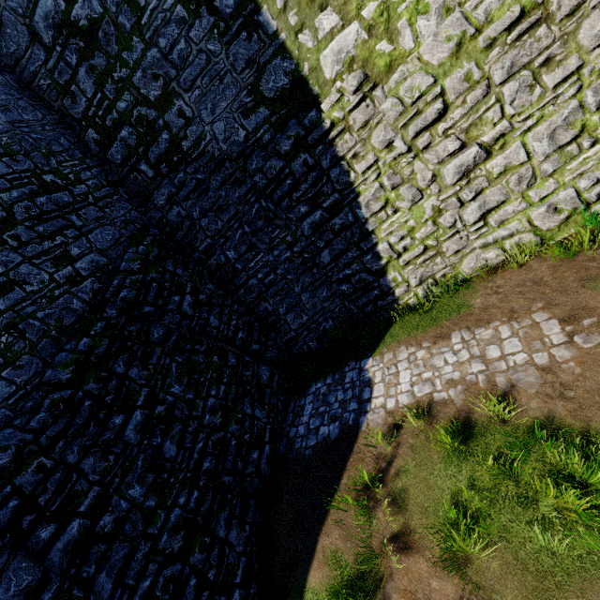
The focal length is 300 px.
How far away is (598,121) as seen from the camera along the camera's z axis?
5.89 metres

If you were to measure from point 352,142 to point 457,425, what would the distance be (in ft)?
21.1

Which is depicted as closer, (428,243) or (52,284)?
(52,284)

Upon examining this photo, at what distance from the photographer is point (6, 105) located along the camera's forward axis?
7398mm

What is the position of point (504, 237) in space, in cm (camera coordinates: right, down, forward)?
(482, -147, 706)

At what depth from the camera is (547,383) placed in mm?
4727

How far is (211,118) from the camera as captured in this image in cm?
777

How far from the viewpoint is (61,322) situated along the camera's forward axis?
6234 millimetres

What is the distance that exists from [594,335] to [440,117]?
518cm

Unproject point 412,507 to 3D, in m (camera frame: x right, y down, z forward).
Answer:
(1.80, 3.31, 4.78)

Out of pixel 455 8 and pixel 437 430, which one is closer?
pixel 437 430

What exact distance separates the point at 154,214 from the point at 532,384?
1002 centimetres

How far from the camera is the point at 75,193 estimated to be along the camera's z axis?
780 cm

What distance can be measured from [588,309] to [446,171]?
3892 mm

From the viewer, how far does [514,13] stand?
5.55m

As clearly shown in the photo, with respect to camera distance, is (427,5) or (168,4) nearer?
(427,5)

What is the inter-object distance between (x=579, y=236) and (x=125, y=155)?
1139 cm

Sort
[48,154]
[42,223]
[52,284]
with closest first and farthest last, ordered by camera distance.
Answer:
1. [52,284]
2. [42,223]
3. [48,154]

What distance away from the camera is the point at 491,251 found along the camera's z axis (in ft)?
23.9

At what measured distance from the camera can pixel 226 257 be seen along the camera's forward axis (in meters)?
9.20

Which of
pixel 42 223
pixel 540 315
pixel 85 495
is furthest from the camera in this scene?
pixel 42 223

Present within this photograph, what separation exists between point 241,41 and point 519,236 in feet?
25.4

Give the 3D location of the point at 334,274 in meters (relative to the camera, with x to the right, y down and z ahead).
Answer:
(1.00, -0.75, 8.73)
